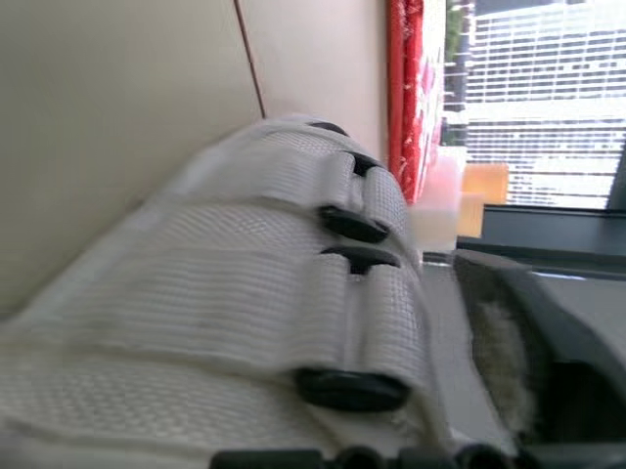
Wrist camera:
Prompt: Give the depth of the surface at [20, 235] relative to the camera.
Response: 71 mm

Prompt: The surface at [279, 130] — depth?
Response: 112 mm

Prompt: Is the separation between the surface at [224, 288] and the camera under 120 mm? Return a boolean.
Response: true

Prompt: Along the viewing direction, how far away is the surface at [358, 417]?
Response: 64 mm

Prompt: How far is the surface at [380, 194] from me, looking through this camera?
Response: 93 mm

Prompt: What depth does the camera see the surface at [95, 67] at?
Response: 80 mm

